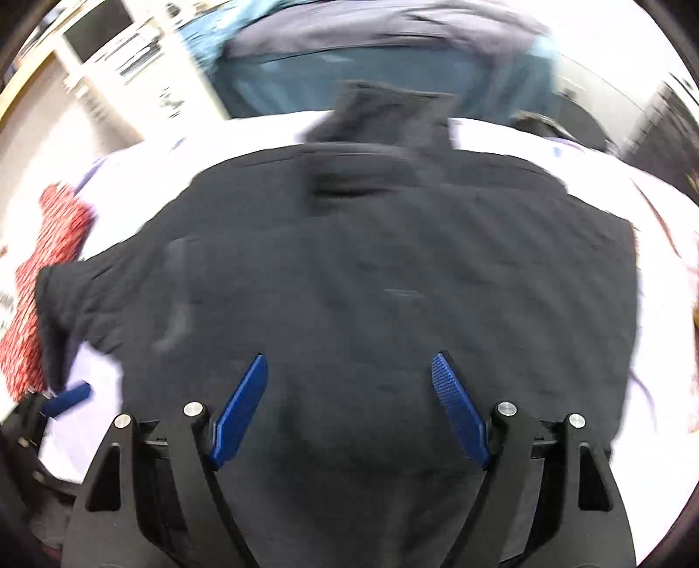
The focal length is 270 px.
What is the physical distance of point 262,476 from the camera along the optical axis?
0.094 m

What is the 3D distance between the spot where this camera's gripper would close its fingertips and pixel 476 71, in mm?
725

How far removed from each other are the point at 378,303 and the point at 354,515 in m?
0.104

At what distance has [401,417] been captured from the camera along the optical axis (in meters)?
0.106

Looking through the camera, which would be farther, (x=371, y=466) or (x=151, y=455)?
(x=371, y=466)

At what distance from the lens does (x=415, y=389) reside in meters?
0.112

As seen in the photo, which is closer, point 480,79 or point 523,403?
point 523,403

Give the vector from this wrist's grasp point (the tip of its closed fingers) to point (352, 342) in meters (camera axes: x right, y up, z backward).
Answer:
(0.001, 0.009, 0.002)

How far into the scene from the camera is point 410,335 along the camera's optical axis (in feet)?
0.417

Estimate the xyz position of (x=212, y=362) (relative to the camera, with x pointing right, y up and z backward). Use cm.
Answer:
(-7.3, -4.2, -12.7)

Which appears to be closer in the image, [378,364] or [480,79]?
[378,364]

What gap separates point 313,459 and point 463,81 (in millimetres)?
798

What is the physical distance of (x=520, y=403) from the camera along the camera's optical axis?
10.0 cm

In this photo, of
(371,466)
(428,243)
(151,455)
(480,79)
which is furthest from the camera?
(480,79)

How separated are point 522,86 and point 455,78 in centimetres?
18.0

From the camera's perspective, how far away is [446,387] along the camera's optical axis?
91 millimetres

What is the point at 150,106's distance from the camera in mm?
543

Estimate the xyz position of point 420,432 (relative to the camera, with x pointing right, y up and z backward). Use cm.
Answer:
(3.1, -6.4, -10.1)

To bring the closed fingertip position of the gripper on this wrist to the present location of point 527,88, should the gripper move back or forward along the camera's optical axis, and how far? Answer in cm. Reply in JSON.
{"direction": "forward", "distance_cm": 29.2}

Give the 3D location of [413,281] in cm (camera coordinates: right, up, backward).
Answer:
(3.5, 0.2, -14.4)

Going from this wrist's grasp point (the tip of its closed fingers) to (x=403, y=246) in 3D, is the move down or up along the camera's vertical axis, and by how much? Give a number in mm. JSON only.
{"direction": "up", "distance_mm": 59}

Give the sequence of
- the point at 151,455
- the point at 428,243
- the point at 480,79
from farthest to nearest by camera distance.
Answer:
the point at 480,79 > the point at 428,243 > the point at 151,455

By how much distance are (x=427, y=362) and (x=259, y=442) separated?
86 mm

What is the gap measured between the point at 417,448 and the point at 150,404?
0.476ft

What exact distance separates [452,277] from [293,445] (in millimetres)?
118

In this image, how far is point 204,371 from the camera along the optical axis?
4.92 inches

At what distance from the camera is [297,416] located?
4.29 inches
